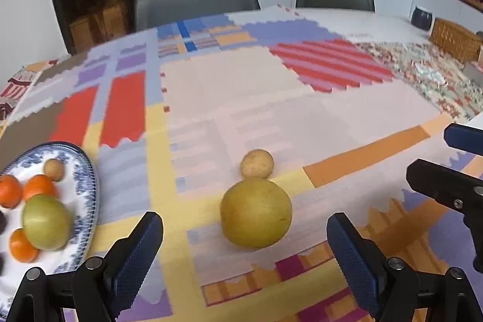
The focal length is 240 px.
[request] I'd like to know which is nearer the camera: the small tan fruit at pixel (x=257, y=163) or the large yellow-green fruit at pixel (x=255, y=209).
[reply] large yellow-green fruit
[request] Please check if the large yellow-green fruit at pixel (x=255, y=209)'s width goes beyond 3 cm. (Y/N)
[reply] Y
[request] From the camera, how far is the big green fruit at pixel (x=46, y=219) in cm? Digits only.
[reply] 13.2
